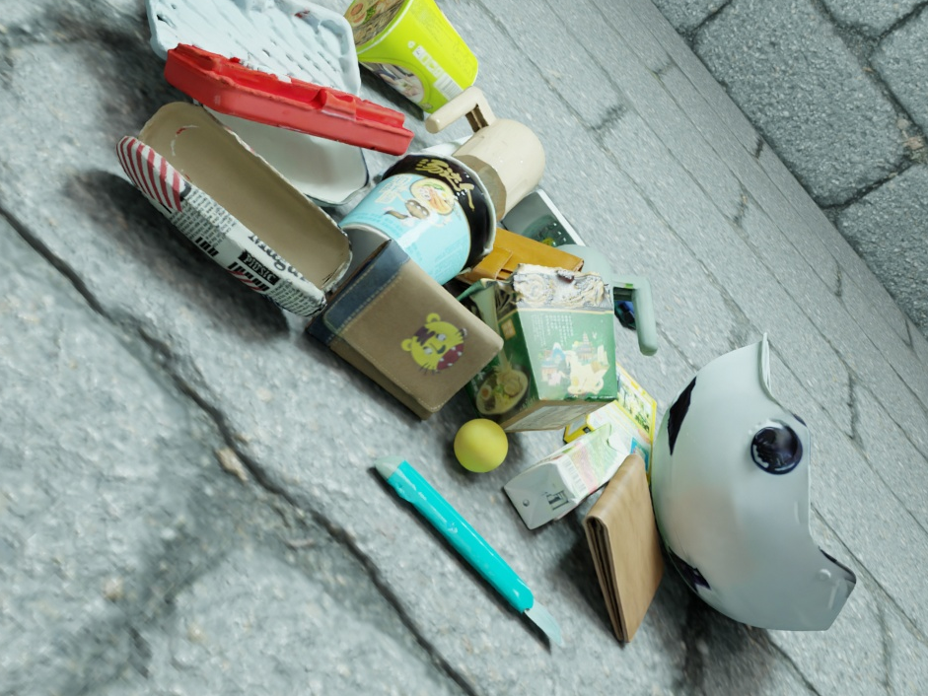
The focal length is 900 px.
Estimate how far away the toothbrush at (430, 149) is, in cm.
91.6
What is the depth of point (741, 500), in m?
0.737
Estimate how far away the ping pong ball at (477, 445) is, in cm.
67.4
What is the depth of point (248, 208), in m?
0.555
